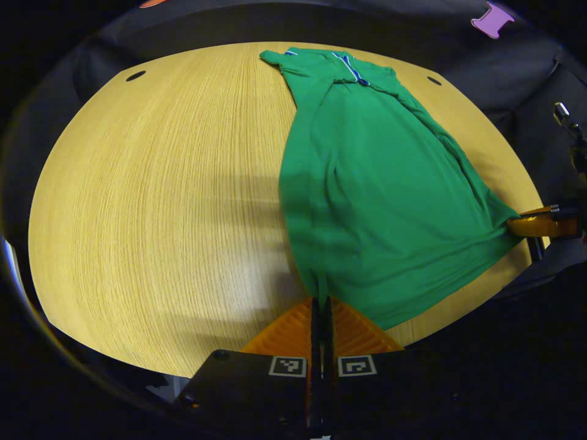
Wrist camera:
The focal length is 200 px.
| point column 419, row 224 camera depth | 158 mm |
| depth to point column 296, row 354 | 66 mm |
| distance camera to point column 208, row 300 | 128 mm |
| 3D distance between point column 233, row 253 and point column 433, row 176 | 224 mm |
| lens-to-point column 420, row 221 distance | 159 mm |
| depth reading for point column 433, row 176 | 177 mm |
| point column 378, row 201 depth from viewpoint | 158 mm |
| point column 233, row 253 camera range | 143 mm |
